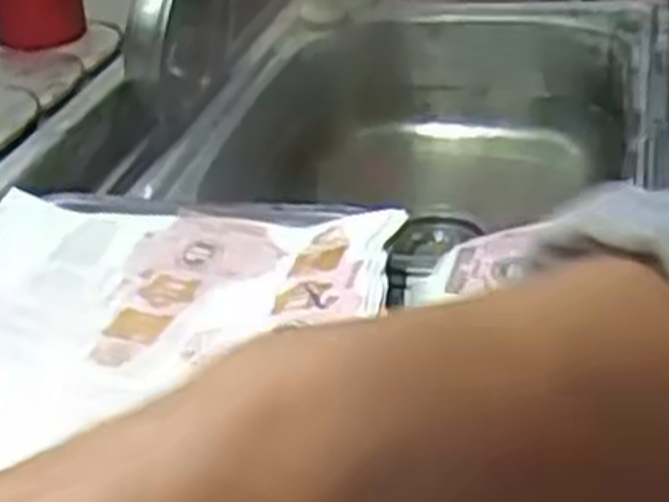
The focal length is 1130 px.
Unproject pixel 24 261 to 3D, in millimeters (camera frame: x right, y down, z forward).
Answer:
(-190, 6, 685)

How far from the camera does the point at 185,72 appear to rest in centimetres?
97.8

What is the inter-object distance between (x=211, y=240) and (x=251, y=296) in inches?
3.04

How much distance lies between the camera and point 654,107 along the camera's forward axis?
0.81 meters

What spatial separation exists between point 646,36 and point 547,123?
11.7 centimetres

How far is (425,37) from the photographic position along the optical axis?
3.581 feet

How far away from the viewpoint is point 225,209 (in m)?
0.73

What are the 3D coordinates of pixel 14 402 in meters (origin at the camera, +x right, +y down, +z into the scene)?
(-0.165, 0.077, 0.580)

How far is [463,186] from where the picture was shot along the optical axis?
1.11 meters

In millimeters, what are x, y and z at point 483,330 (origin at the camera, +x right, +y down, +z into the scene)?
(32, 17, 251)

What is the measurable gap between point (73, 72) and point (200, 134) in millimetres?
140

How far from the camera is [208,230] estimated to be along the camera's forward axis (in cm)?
71.1

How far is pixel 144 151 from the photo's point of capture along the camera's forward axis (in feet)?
2.90

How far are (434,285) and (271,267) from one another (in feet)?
0.31

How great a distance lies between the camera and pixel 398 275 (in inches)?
26.59

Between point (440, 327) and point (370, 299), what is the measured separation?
1.172 feet

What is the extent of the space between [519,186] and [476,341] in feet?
2.84

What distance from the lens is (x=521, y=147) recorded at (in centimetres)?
104.8
